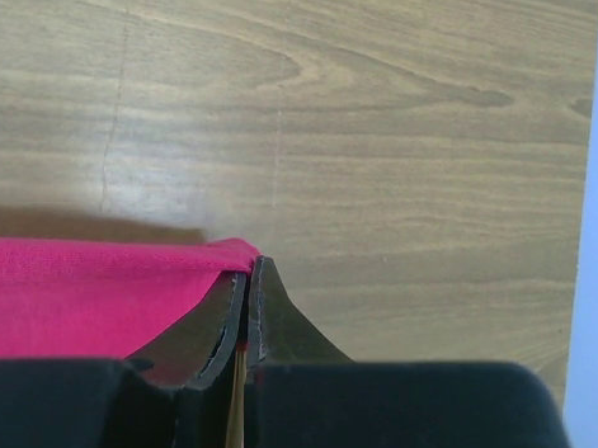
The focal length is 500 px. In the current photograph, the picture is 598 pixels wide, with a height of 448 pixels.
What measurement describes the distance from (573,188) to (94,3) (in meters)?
0.29

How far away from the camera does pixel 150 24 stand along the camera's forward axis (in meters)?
0.20

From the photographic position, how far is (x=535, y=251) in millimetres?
313

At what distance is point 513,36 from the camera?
0.957ft

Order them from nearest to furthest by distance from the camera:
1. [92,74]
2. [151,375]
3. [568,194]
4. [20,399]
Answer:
[20,399] < [151,375] < [92,74] < [568,194]

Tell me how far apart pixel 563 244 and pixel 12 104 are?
0.31 meters

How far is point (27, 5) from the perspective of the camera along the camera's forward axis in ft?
0.57

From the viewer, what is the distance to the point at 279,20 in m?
0.22

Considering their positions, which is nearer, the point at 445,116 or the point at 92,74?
the point at 92,74

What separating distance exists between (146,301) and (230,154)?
0.07 m

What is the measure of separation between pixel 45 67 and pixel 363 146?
0.477ft

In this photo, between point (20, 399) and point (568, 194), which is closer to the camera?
point (20, 399)

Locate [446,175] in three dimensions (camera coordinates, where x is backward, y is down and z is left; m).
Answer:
(-0.275, -0.026, -0.079)

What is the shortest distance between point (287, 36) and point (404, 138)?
0.08 m

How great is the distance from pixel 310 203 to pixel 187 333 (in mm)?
152

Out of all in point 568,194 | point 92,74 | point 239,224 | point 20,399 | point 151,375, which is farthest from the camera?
point 568,194

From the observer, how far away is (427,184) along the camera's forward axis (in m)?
0.27

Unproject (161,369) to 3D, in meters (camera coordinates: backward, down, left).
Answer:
(-0.071, 0.021, 0.020)

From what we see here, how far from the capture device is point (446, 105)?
27.1 cm

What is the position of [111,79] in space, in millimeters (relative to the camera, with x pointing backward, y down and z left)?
(-190, -57, 73)

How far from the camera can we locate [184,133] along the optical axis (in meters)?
0.20

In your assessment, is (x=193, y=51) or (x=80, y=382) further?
(x=193, y=51)

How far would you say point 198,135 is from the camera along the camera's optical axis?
0.21 m
